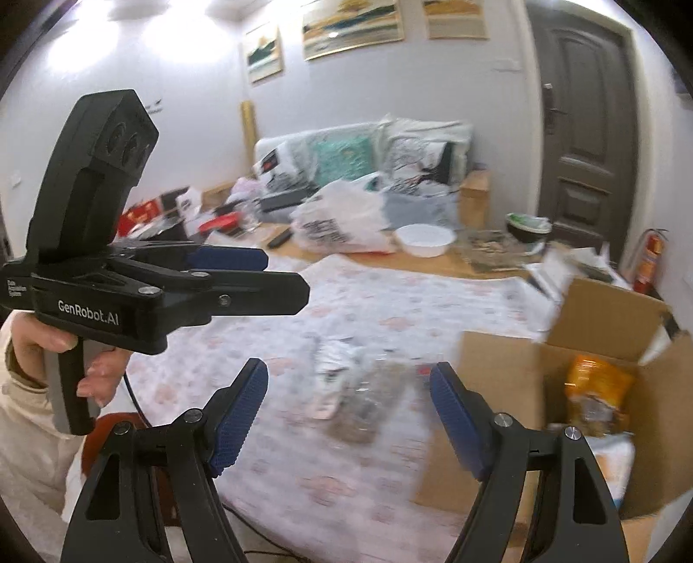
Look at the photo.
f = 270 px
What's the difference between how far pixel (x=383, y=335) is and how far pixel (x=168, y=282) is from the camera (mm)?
From the viewpoint, pixel (x=383, y=335) is farther than pixel (x=168, y=282) by approximately 311 millimeters.

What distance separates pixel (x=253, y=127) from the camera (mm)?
By my estimate, pixel (x=253, y=127) is 1980 millimeters from the camera.

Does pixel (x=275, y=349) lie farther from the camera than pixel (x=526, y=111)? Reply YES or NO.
NO

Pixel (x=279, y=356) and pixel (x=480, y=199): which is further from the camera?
As for pixel (x=279, y=356) and pixel (x=480, y=199), the farther away is pixel (x=480, y=199).

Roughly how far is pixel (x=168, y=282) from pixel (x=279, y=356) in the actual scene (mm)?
From pixel (x=168, y=282) to pixel (x=279, y=356) it is 309 millimeters.

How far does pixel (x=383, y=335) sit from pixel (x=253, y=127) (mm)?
From pixel (x=253, y=127) to pixel (x=383, y=335) it is 2421 millimeters.

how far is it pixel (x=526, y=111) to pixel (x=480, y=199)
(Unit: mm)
A string stretched from pixel (x=526, y=111) to pixel (x=480, y=199) would measure 938 millimeters.

